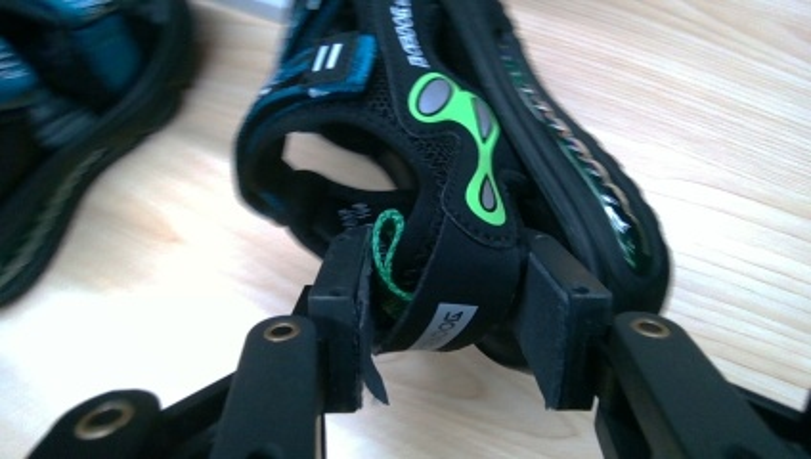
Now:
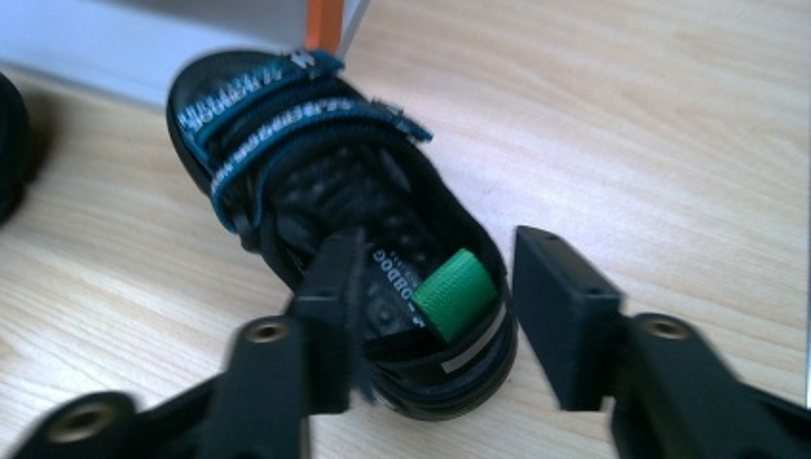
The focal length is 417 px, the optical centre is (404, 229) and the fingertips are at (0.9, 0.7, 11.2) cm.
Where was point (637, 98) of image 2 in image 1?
[805, 33]
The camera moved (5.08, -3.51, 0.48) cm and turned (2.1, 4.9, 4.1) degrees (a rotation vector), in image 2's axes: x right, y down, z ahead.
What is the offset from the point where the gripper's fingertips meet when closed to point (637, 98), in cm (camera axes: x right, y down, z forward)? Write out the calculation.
In image 1: (805, 33)
Lens distortion: small
With the camera's turn undone = (805, 33) rotated by (-2.1, -4.9, -4.1) degrees = (723, 40)
Disparity in x = 723 - 637 = 86 px
Pixels from centre = 723 - 404 = 319 px
Depth = (focal length * move right - pixels from centre * move ahead) / disparity = (417 * 5.08 - 319 * 0.48) / 86 = (2118.36 - 153.12) / 86 = 1965.24 / 86 = 22.9 cm
Right of the camera = (x - centre x) * depth / focal length = (637 - 404) * 22.9 / 417 = 12.8 cm
Down from the camera = (y - centre y) * depth / focal length = (98 - 229) * 22.9 / 417 = -7.2 cm
Offset = (right, down, depth) - fingertips = (12.8, -7.2, 22.9) - (0.9, 0.7, 11.2) = (11.9, -7.9, 11.7) cm
If I closed now, would that point be between the fingertips? no
